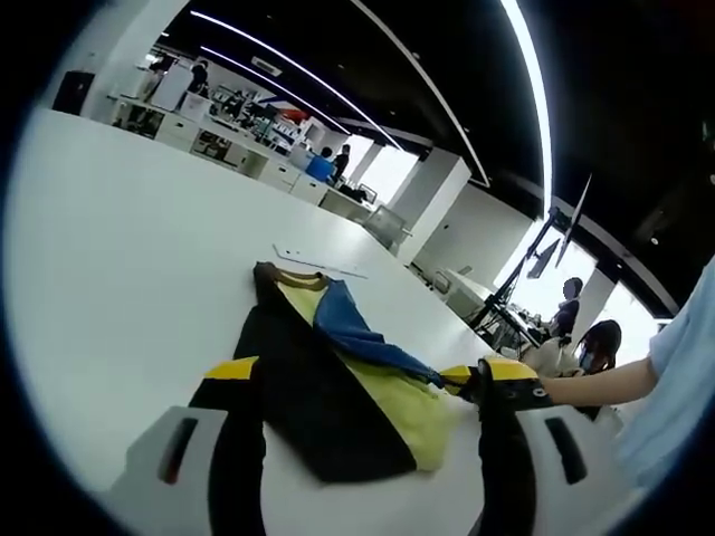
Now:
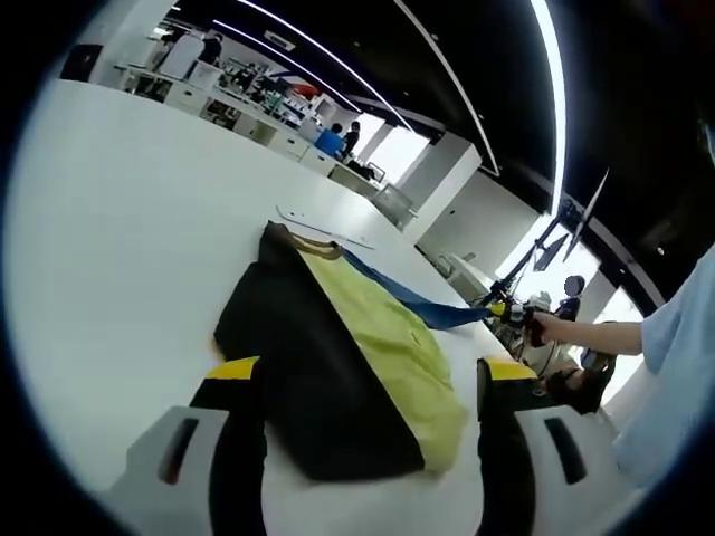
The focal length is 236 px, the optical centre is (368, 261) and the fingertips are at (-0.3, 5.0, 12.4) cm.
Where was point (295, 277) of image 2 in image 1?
[280, 312]
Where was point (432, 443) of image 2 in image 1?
[422, 449]
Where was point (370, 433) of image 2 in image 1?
[363, 439]
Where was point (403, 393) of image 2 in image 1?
[392, 405]
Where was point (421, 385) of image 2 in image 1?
[408, 398]
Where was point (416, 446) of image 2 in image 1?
[407, 451]
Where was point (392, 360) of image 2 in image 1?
[380, 378]
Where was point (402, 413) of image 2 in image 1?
[393, 422]
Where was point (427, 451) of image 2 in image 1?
[418, 456]
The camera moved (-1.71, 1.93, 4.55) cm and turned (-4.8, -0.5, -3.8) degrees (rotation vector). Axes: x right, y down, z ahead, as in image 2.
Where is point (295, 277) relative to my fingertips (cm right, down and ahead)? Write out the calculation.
Match in image 1: (280, 312)
Lens distortion: too large to triangulate
Estimated depth: about 26.4 cm
Right of the camera: about -8.5 cm
Down from the camera: about 1.9 cm
From the fingertips = (right, down, depth) - fingertips = (-8.5, 1.9, 26.4) - (-0.3, 5.0, 12.4) = (-8.2, -3.1, 14.0) cm
Between the fingers? no
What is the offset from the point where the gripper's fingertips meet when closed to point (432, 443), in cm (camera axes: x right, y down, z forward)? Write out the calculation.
Match in image 1: (422, 449)
Lens distortion: too large to triangulate
Estimated depth: about 16.7 cm
Right of the camera: about 6.1 cm
Down from the camera: about 17.3 cm
From the fingertips = (right, down, depth) - fingertips = (6.1, 17.3, 16.7) - (-0.3, 5.0, 12.4) = (6.4, 12.3, 4.3) cm
Between the fingers? no
